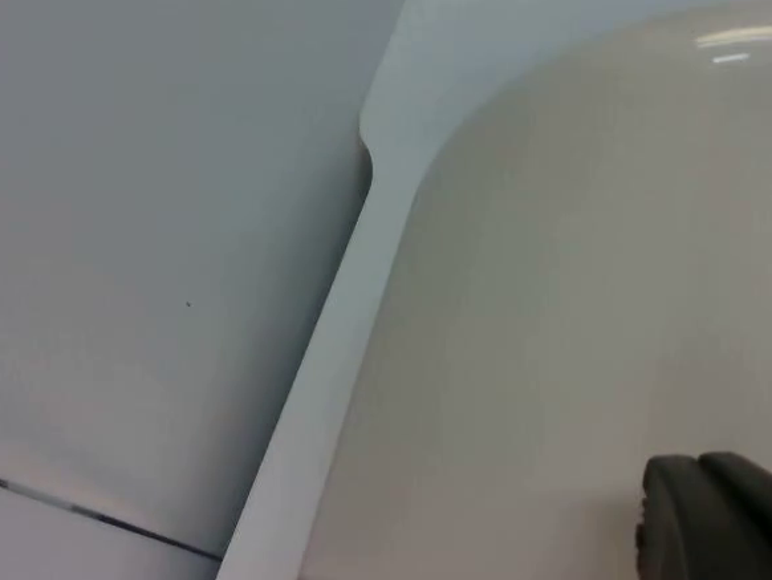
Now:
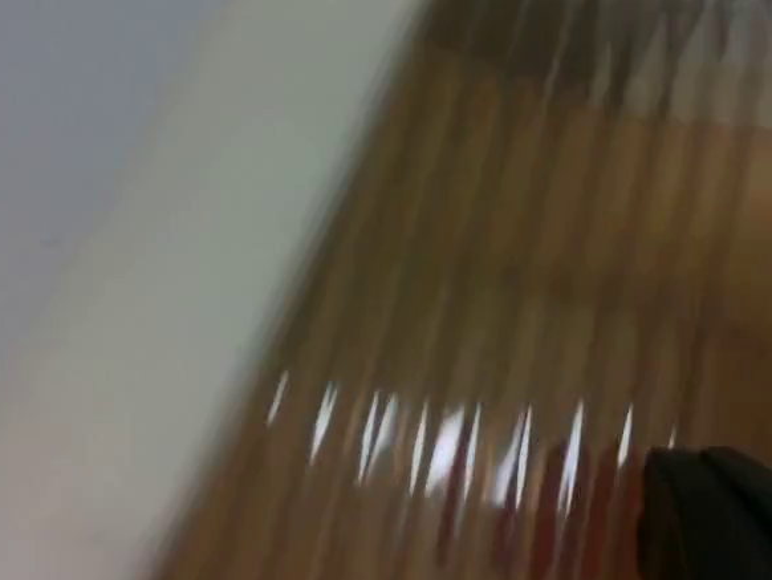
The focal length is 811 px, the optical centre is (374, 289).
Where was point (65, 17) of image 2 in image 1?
[244, 127]
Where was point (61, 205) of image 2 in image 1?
[225, 301]
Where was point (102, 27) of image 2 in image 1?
[269, 134]
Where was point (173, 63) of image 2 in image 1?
[315, 163]
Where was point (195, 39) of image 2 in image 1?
[333, 140]
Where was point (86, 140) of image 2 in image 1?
[248, 239]
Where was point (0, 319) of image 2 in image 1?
[171, 414]
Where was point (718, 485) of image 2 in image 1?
on the gripper
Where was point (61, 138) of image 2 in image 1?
[231, 239]
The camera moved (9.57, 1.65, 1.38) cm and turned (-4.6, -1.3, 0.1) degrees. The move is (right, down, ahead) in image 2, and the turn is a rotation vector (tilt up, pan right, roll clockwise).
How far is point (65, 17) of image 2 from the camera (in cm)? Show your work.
Match in image 1: (244, 127)
Lens distortion: small
Without the rotation = (244, 127) rotated by (4.6, 1.3, -0.1) degrees = (260, 59)
Shift in x = 260 - 65 = 195 px
Pixels from centre = 260 - 374 = -114 px
Depth = (focal length * move right - pixels from centre * move ahead) / shift = (811 * 9.57 - (-114) * 1.38) / 195 = (7761.27 - (-157.32)) / 195 = 7918.59 / 195 = 40.6 cm
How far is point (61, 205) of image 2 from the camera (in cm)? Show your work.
Match in image 1: (225, 301)
Lens distortion: small
Without the rotation = (225, 301) rotated by (4.6, 1.3, -0.1) degrees = (244, 236)
Shift in x = 244 - 61 = 183 px
Pixels from centre = 244 - 374 = -130 px
Depth = (focal length * move right - pixels from centre * move ahead) / shift = (811 * 9.57 - (-130) * 1.38) / 183 = (7761.27 - (-179.4)) / 183 = 7940.67 / 183 = 43.4 cm
